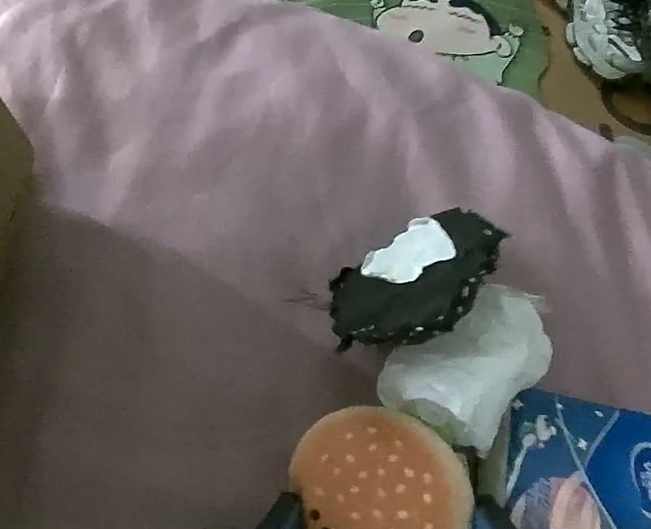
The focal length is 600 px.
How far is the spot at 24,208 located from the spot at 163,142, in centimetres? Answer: 5.0
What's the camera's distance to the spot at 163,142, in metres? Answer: 0.188
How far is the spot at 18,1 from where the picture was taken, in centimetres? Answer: 19.6
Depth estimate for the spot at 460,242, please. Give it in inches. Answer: 5.8
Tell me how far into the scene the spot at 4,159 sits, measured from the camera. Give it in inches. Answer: 5.6
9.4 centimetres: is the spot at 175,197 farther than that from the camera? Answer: yes
